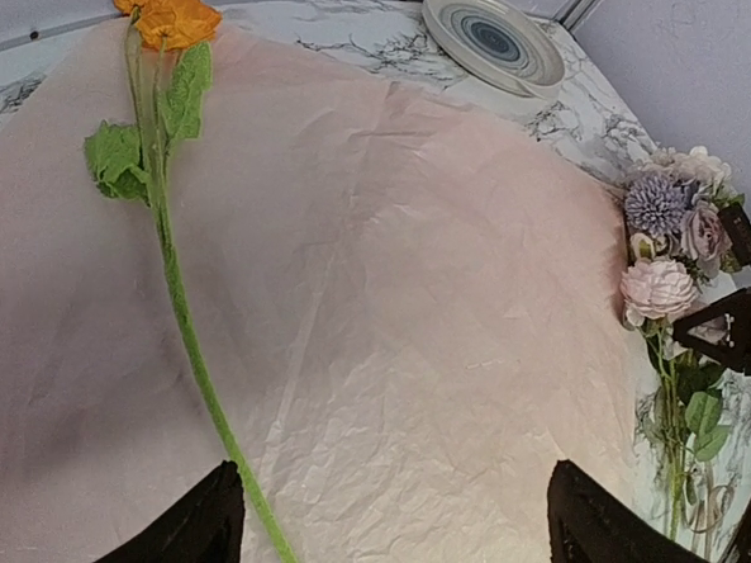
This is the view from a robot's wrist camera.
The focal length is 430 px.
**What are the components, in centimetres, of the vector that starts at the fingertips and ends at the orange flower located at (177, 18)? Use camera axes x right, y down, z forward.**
[-16.1, -24.1, 16.5]

